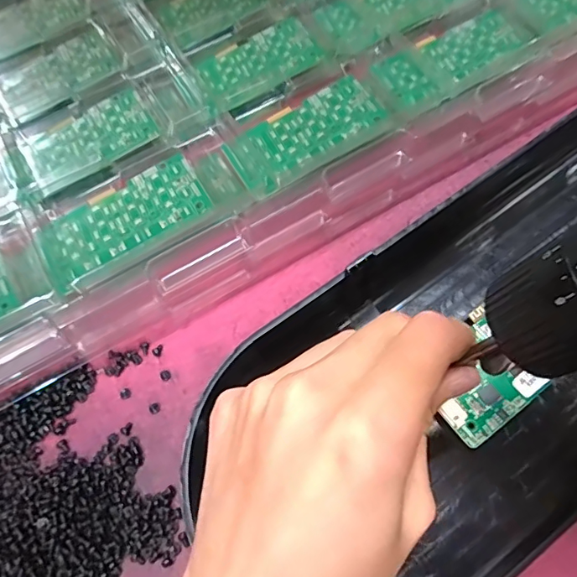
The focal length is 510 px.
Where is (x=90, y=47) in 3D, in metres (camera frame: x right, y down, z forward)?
(-0.136, -0.167, 0.351)

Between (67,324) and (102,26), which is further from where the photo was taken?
(102,26)

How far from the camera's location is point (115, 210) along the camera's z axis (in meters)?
0.288

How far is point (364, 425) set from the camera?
13.5 cm

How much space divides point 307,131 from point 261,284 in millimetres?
98

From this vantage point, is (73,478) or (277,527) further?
(73,478)

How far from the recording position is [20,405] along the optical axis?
256 mm

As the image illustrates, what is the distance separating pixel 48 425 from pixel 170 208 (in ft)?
0.427

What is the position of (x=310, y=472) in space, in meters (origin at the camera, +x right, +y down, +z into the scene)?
(0.006, 0.051, 0.139)

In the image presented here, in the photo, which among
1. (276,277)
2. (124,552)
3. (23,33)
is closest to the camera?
(124,552)

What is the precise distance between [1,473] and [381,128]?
0.275m

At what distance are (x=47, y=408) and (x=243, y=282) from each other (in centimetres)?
12.0

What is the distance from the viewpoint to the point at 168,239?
0.921ft

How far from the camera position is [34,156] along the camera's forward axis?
310 mm

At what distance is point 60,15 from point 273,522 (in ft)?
1.259

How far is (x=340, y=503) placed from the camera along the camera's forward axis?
0.448ft

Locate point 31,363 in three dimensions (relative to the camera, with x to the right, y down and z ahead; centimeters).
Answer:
(-13.0, 3.8, 25.6)

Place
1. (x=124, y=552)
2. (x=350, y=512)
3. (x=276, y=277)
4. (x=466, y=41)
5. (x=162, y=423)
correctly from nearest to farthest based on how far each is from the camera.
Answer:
1. (x=350, y=512)
2. (x=124, y=552)
3. (x=162, y=423)
4. (x=276, y=277)
5. (x=466, y=41)

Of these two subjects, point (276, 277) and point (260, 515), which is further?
point (276, 277)

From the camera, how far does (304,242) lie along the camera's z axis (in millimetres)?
294

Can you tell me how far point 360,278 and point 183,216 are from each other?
0.106m

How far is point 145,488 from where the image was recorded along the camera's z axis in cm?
24.4

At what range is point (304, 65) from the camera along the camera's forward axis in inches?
12.92
